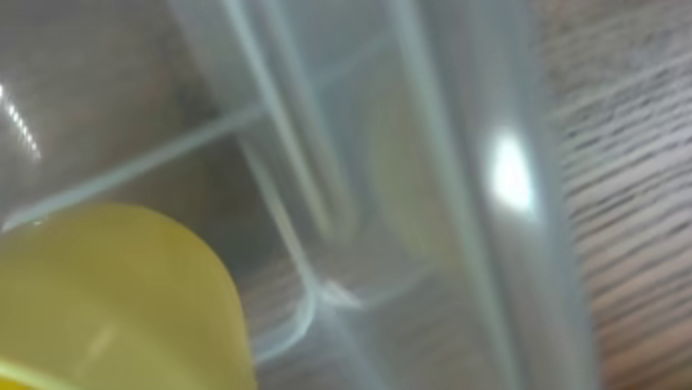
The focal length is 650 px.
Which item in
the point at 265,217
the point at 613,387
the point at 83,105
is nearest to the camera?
the point at 83,105

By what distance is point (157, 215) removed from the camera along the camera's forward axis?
0.176m

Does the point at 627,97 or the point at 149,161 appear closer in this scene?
the point at 149,161

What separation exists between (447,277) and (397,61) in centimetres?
7.3

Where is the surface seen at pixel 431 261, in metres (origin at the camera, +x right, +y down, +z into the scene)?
(0.026, 0.021, 0.209)

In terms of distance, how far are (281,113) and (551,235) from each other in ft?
0.326

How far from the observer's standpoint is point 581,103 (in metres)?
0.202

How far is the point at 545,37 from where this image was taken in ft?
0.624

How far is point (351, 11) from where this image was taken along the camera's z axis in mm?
171

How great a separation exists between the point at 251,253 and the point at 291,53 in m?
0.059

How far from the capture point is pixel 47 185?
16.6 cm

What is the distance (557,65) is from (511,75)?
0.014m

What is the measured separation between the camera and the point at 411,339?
0.718ft

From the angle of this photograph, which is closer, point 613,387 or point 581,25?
point 581,25

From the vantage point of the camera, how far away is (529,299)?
226 millimetres

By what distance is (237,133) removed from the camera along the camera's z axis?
0.575 ft

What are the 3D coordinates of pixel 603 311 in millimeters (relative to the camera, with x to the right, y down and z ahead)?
(90, 41, 238)

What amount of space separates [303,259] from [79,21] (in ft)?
0.297

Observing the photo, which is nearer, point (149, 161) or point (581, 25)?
point (149, 161)

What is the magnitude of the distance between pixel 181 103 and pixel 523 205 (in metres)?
0.110

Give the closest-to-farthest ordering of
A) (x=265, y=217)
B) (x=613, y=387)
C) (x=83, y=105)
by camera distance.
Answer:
(x=83, y=105) → (x=265, y=217) → (x=613, y=387)

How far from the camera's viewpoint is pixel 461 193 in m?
0.202

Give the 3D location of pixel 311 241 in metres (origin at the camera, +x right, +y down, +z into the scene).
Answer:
(-0.011, 0.014, 0.194)
